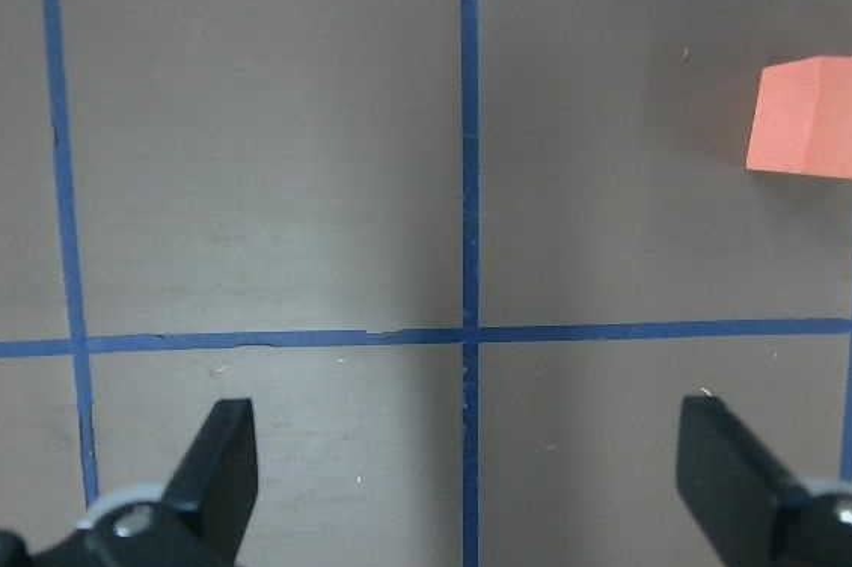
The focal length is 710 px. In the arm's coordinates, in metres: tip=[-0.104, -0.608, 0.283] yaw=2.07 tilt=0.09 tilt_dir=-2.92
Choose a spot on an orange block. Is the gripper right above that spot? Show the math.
Orange block: pixel (819, 115)
Going straight down, the gripper lands at: (434, 254)
Error right in the image ≈ 0.196 m
Error up in the image ≈ 0.078 m
Image right, in the arm's axes = (cos(yaw), sin(yaw)) = (cos(2.07), sin(2.07)) = (-0.479, 0.878)
Image up, in the arm's axes = (-sin(yaw), cos(yaw)) = (-0.878, -0.479)
Move = error right · image right + error up · image up = 0.196 · (-0.479, 0.878) + 0.078 · (-0.878, -0.479) = (-0.162, 0.135) m
Goal = tip + move = (-0.104, -0.608) + (-0.162, 0.135) = (-0.266, -0.473) m
Distance to move = √((-0.162)² + 0.135²) = 0.211 m
Lined up (within 0.02 m)? 0.211 ≥ 0.02, so no
